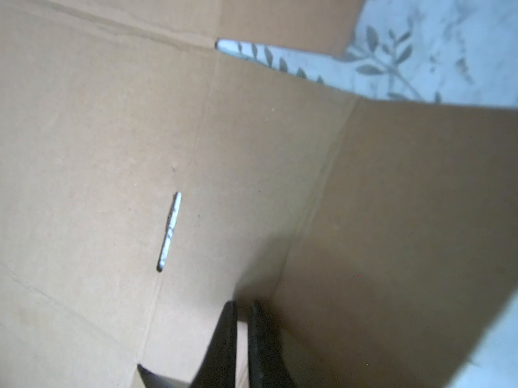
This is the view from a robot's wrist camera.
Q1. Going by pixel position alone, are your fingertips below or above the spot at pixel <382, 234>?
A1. Below

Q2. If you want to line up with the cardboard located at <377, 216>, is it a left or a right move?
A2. Right

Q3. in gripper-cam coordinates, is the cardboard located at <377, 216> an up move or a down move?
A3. Up

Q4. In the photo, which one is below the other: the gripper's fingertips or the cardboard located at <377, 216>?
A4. The gripper's fingertips

